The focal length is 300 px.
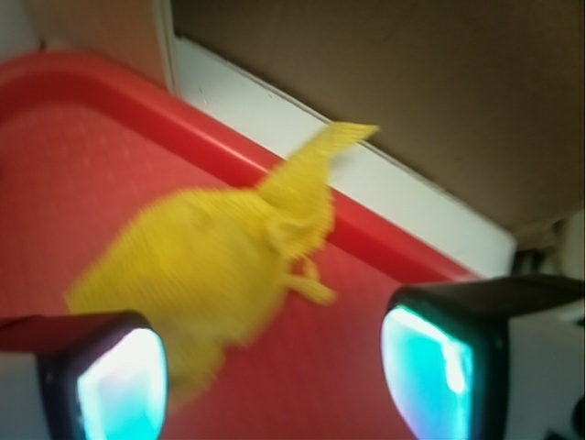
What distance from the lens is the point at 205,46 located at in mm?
154

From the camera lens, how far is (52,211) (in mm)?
115

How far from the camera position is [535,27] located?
0.285 feet

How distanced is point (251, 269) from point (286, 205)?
3.6 centimetres

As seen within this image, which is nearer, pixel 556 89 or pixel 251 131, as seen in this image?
pixel 556 89

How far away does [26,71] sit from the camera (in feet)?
0.364

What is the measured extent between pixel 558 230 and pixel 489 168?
60mm

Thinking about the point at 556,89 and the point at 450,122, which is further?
the point at 450,122

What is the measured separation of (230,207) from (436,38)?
100mm

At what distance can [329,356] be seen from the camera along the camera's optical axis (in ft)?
0.423

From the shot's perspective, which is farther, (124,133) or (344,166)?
(344,166)

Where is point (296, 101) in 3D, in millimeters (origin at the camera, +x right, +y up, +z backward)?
(10, 65, -159)

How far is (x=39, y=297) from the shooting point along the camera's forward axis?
107mm

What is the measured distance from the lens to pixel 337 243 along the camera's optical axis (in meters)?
0.139

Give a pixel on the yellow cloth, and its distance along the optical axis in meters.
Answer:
[215,257], 0.093 meters

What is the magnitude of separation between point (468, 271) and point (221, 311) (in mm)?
118

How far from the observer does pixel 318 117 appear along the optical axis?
0.528ft

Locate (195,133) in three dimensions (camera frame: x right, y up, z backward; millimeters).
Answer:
(-34, 37, -122)
